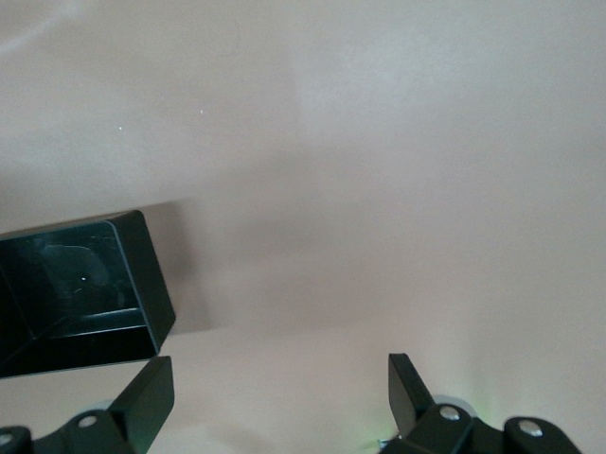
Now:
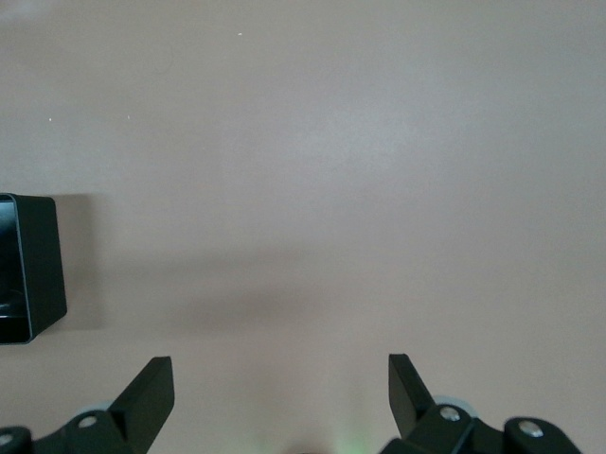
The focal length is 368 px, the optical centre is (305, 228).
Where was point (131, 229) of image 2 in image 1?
[223, 230]
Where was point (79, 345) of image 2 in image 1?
[192, 344]
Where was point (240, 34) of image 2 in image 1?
out of view
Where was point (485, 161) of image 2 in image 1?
out of view
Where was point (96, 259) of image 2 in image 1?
[194, 264]
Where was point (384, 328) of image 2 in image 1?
[500, 297]
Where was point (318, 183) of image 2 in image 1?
[419, 154]
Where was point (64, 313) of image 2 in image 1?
[174, 318]
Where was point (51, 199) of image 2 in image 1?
[139, 211]
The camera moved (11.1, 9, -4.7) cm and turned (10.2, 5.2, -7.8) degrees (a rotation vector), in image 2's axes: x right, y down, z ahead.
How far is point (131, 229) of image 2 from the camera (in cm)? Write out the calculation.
Match in image 1: (223, 230)
Lens distortion: small
Corrected for the turn = (223, 230) rotated by (-10.2, -5.2, 7.8) degrees = (182, 283)
Parallax in y = 283 − 229 = 54 px
Pixels from centre = 283 − 228 = 55 px
Depth = (focal length × move down − pixels from centre × move ahead) ÷ parallax = (368 × 9 − 55 × (-4.7)) ÷ 54 = (3312 − (-258.5)) ÷ 54 = 3570.5 ÷ 54 = 66.1 cm
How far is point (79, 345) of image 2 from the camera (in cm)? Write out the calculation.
Match in image 1: (192, 344)
Lens distortion: small
Corrected for the turn = (192, 344) rotated by (-10.2, -5.2, 7.8) degrees = (123, 406)
Parallax in y = 406 − 345 = 61 px
Pixels from centre = 406 − 228 = 178 px
Depth = (focal length × move down − pixels from centre × move ahead) ÷ parallax = (368 × 9 − 178 × (-4.7)) ÷ 61 = (3312 − (-836.6)) ÷ 61 = 4148.6 ÷ 61 = 68.0 cm
